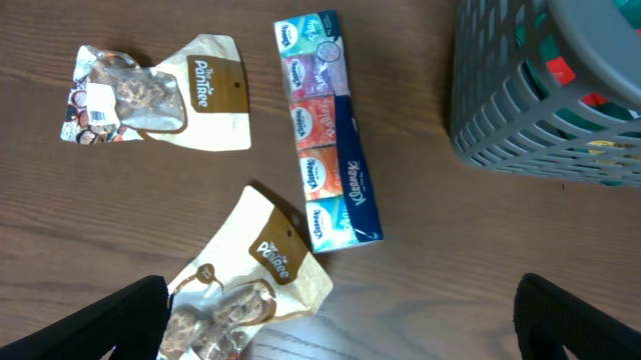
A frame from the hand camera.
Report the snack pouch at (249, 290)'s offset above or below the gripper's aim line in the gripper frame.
Down: 184 millimeters.
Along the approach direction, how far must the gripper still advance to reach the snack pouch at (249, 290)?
187 millimeters.
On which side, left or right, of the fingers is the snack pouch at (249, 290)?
Left.
